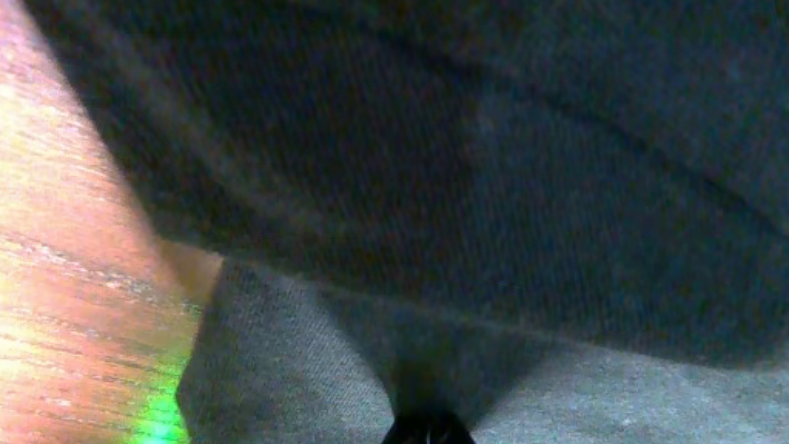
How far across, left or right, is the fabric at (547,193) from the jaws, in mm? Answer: 16 right
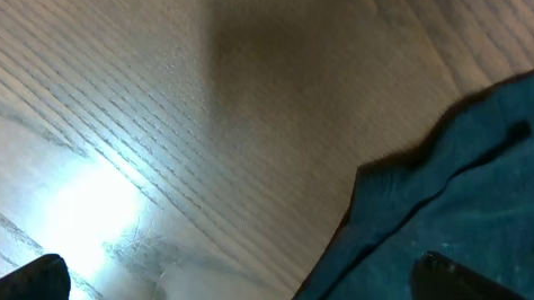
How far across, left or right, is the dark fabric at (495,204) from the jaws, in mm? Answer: 180 right
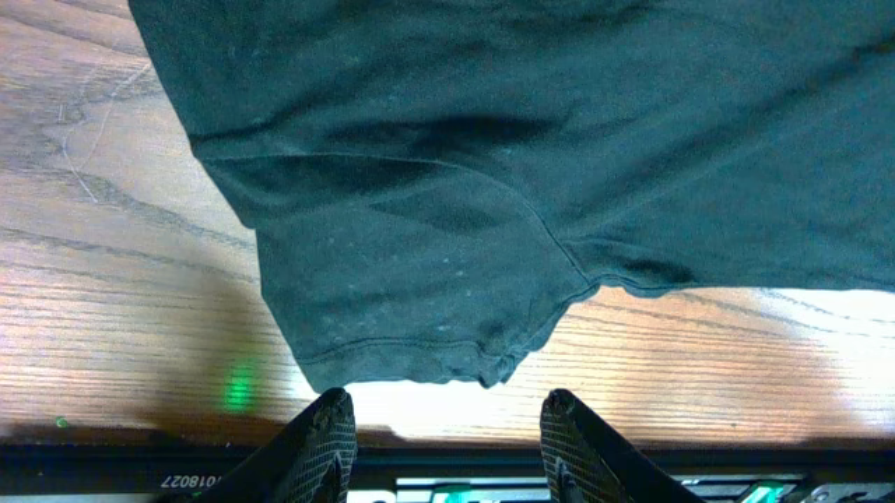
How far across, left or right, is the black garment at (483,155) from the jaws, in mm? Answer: 13 right
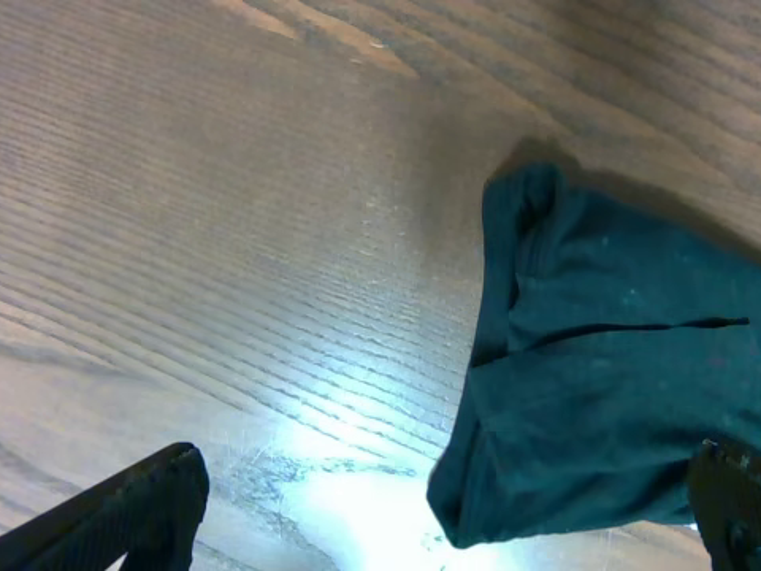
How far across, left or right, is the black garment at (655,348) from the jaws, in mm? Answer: 99 right
